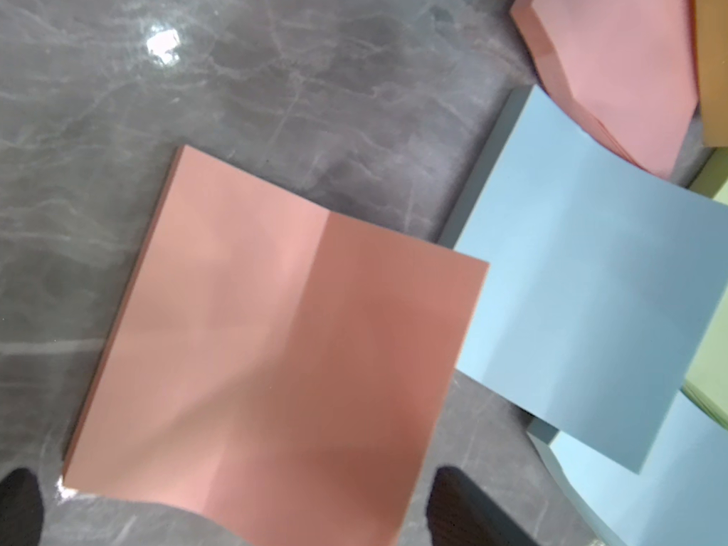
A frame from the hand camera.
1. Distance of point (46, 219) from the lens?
0.090 metres
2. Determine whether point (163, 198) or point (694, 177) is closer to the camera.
point (163, 198)
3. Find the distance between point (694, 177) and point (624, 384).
0.088 metres
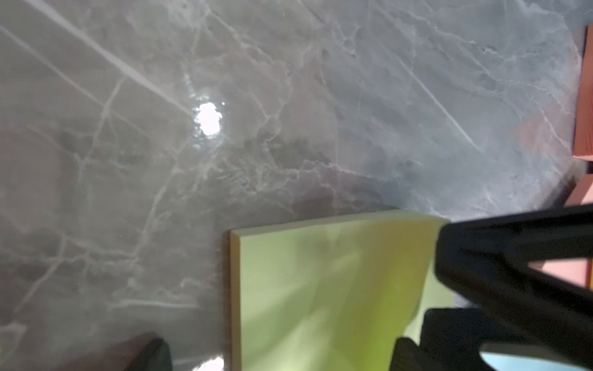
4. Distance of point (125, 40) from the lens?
0.086 metres
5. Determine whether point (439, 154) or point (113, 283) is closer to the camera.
point (113, 283)
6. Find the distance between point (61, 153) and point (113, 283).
0.035 metres
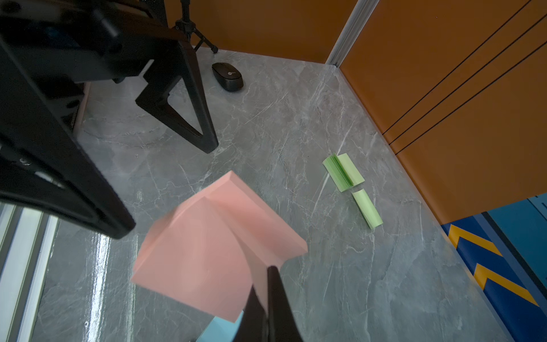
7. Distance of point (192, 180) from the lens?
0.339 metres
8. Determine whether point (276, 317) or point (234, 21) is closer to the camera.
point (276, 317)
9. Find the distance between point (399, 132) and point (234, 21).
0.572 metres
